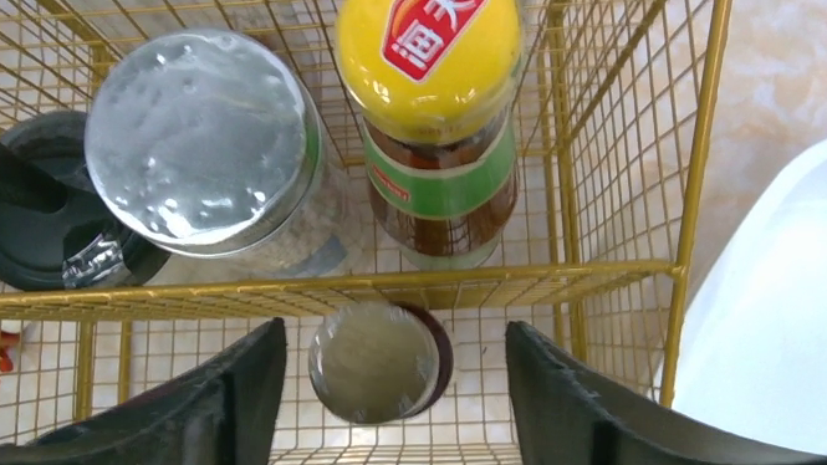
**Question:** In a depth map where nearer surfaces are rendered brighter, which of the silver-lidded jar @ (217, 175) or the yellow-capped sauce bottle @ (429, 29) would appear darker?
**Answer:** The silver-lidded jar

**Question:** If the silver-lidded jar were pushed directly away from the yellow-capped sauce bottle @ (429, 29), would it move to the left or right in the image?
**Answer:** Left

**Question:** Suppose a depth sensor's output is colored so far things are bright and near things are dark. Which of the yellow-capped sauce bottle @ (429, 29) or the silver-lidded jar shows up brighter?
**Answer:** The silver-lidded jar

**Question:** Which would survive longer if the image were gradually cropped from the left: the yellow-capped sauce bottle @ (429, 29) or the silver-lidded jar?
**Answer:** The yellow-capped sauce bottle

